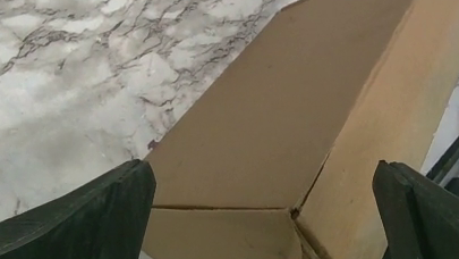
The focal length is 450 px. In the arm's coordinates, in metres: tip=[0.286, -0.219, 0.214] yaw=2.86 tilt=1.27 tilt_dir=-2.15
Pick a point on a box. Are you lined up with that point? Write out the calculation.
Box: at (342, 84)
Where the gripper would land if lowered straight down: (68, 205)
Error right in the picture ≈ 0.082 m
Error up in the picture ≈ 0.059 m
Picture right, in the arm's axes = (cos(yaw), sin(yaw)) = (cos(2.86), sin(2.86)) = (-0.961, 0.278)
Picture up, in the arm's axes = (-sin(yaw), cos(yaw)) = (-0.278, -0.961)
Move = error right × picture right + error up × picture up = 0.082 × (-0.961, 0.278) + 0.059 × (-0.278, -0.961) = (-0.095, -0.034) m
Goal = tip + move = (0.286, -0.219) + (-0.095, -0.034) = (0.191, -0.253) m
Length of the move = √((-0.095)² + (-0.034)²) = 0.101 m
Lined up (within 0.02 m)? 0.101 ≥ 0.02, so no
